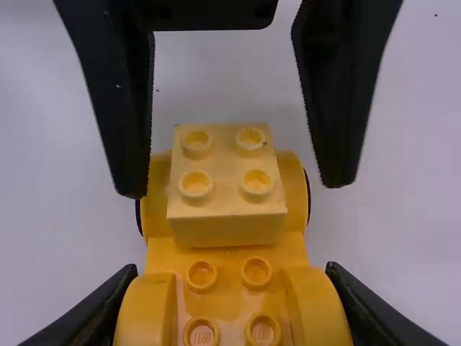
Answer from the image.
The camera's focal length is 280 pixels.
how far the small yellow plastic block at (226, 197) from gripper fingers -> 34 millimeters
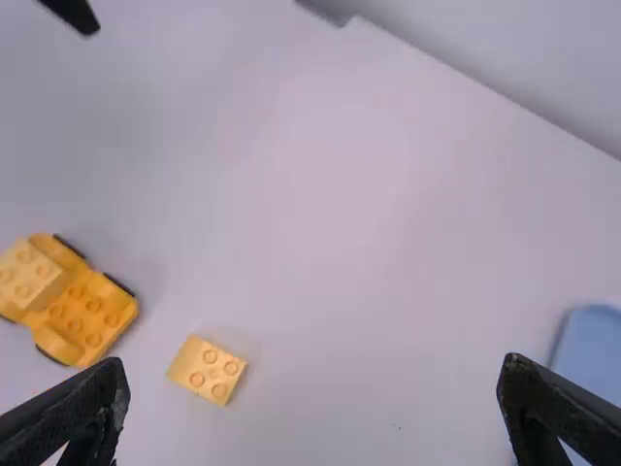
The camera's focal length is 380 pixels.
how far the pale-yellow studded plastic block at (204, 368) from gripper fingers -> 178 millimeters
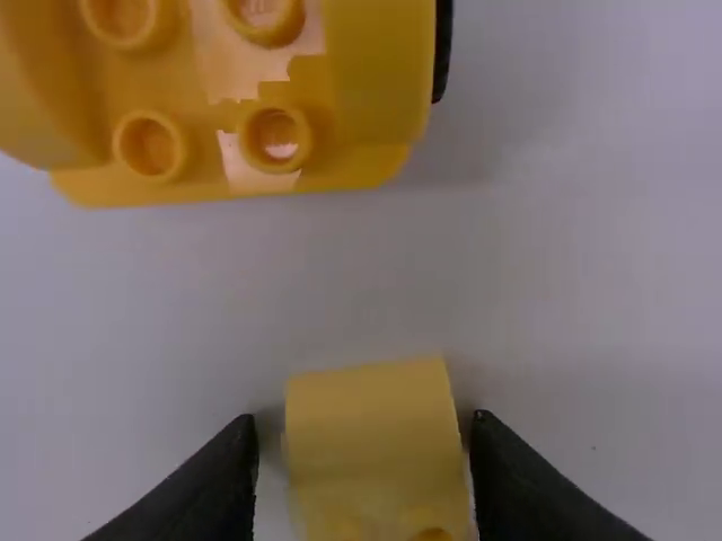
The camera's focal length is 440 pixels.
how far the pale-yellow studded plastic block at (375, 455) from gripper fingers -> 20 millimeters
